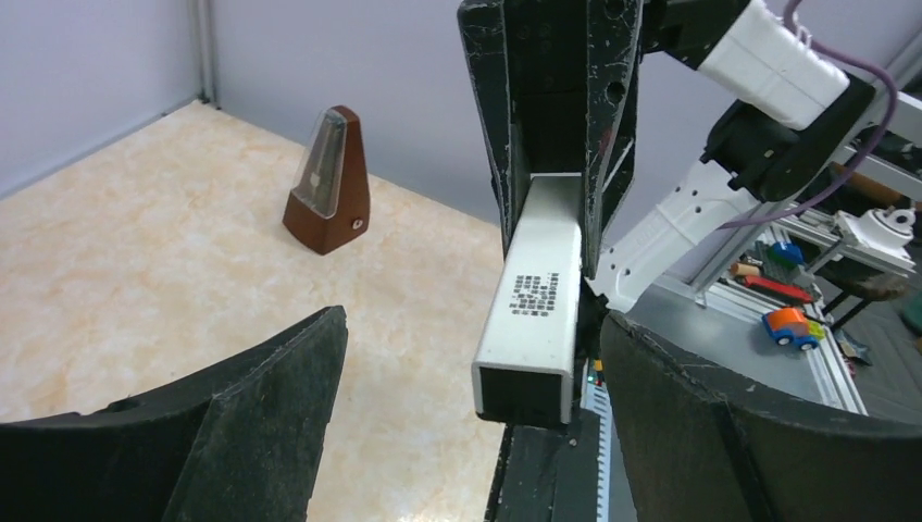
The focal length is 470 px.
Query: Any idea how wide the brown metronome is?
A: 10 cm
B: 15 cm
C: 7 cm
Result: A
